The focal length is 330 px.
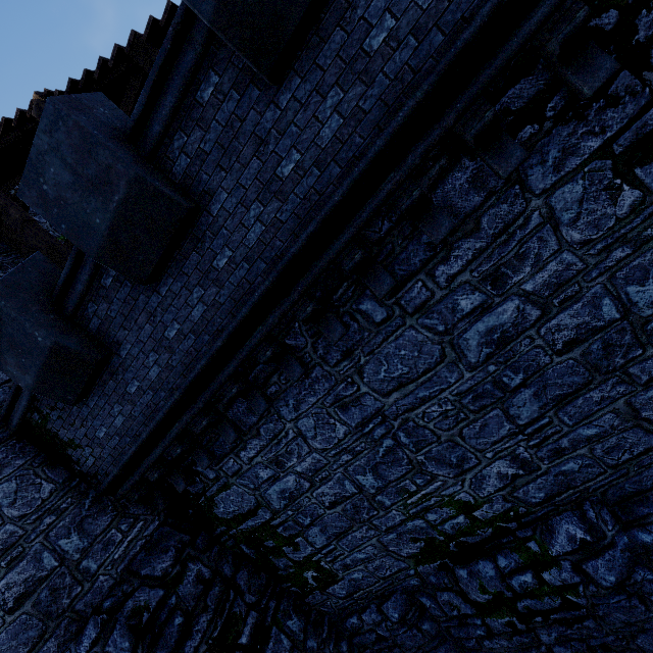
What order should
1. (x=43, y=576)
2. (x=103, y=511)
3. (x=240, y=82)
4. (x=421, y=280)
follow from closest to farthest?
(x=240, y=82) → (x=421, y=280) → (x=43, y=576) → (x=103, y=511)

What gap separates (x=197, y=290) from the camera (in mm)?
4684

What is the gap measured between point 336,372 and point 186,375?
2.44 meters

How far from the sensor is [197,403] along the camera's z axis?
5609mm

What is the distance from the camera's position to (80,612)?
19.0 feet

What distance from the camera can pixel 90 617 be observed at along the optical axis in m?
5.82

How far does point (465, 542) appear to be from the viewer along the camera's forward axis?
6.19m

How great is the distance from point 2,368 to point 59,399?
946 mm

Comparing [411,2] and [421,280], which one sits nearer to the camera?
[411,2]

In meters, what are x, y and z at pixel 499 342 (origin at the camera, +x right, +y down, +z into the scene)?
(2.46, 0.22, 4.64)

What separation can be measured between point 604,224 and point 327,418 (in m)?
4.71

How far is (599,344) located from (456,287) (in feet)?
6.70

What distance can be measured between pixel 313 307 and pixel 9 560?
22.8ft

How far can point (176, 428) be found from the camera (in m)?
5.93

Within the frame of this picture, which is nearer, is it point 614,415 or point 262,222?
point 262,222

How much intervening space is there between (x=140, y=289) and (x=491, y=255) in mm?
4960

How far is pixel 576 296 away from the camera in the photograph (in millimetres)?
4219

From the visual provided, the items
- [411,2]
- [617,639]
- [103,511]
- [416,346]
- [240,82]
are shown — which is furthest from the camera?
[103,511]

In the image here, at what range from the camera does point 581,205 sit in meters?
3.84

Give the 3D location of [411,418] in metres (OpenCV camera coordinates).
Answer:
(1.41, 1.52, 5.39)

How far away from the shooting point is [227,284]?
179 inches

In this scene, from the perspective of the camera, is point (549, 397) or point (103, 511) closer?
point (549, 397)

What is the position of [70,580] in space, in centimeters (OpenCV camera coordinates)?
(-468, 464, 597)
